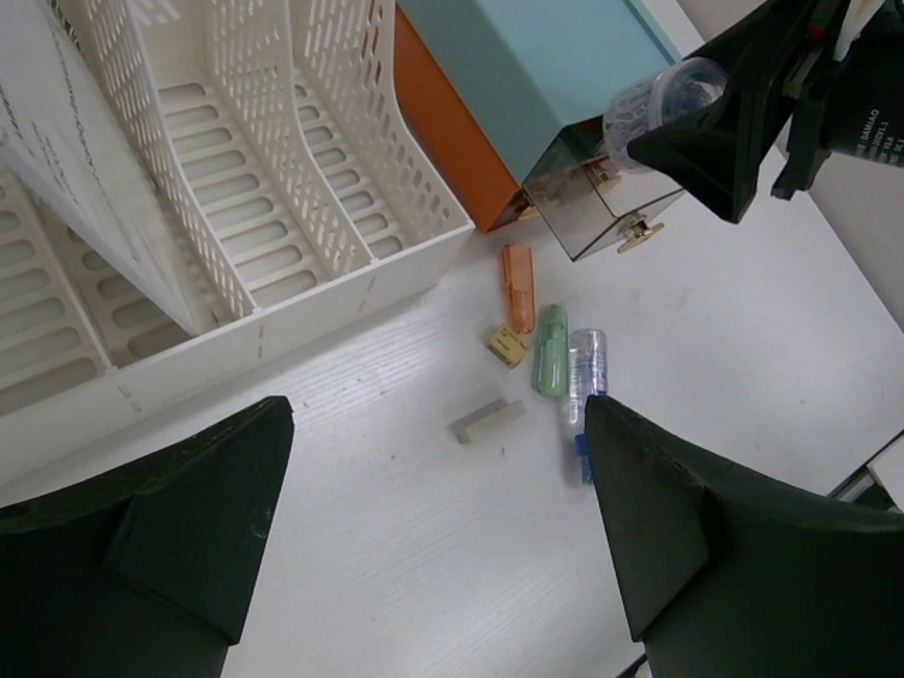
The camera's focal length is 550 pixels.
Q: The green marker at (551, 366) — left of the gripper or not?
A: no
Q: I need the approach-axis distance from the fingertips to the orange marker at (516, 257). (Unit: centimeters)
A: about 28.9 cm
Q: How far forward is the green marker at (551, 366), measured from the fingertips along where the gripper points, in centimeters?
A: about 19.8 cm
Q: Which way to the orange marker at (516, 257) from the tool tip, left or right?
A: right
